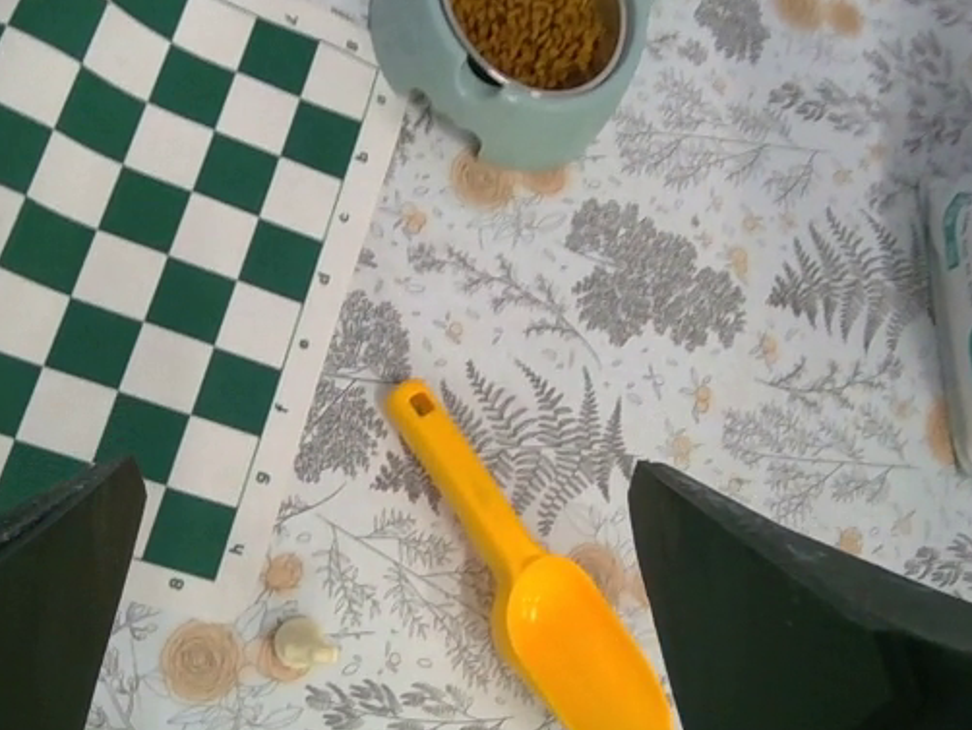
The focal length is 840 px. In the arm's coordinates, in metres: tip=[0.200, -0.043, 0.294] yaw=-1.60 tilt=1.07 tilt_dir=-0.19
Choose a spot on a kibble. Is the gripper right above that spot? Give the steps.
Kibble: at (531, 22)
Where the gripper would land: (227, 498)
Offset right in the picture ≈ 0.155 m
Offset up in the picture ≈ 0.267 m
Picture right, in the arm's axes = (cos(yaw), sin(yaw)) = (cos(-1.60), sin(-1.60)) = (-0.029, -1.000)
Picture up, in the arm's axes = (-sin(yaw), cos(yaw)) = (1.000, -0.029)
Move = offset right · picture right + offset up · picture up = 0.155 · (-0.029, -1.000) + 0.267 · (1.000, -0.029) = (0.263, -0.163) m
New position = tip + move = (0.200, -0.043) + (0.263, -0.163) = (0.463, -0.206) m
Length of the move = √(0.263² + (-0.163)²) = 0.309 m
Lined up (within 0.02 m)? 0.309 ≥ 0.02, so no
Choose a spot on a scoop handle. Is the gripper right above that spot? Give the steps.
Scoop handle: at (423, 423)
Where the gripper would land: (227, 498)
Offset right in the picture ≈ 0.094 m
Offset up in the picture ≈ 0.038 m
Picture right, in the arm's axes = (cos(yaw), sin(yaw)) = (cos(-1.60), sin(-1.60)) = (-0.029, -1.000)
Picture up, in the arm's axes = (-sin(yaw), cos(yaw)) = (1.000, -0.029)
Move = offset right · picture right + offset up · picture up = 0.094 · (-0.029, -1.000) + 0.038 · (1.000, -0.029) = (0.035, -0.095) m
New position = tip + move = (0.200, -0.043) + (0.035, -0.095) = (0.235, -0.138) m
Length of the move = √(0.035² + (-0.095)²) = 0.101 m
Lined up (within 0.02 m)? 0.101 ≥ 0.02, so no
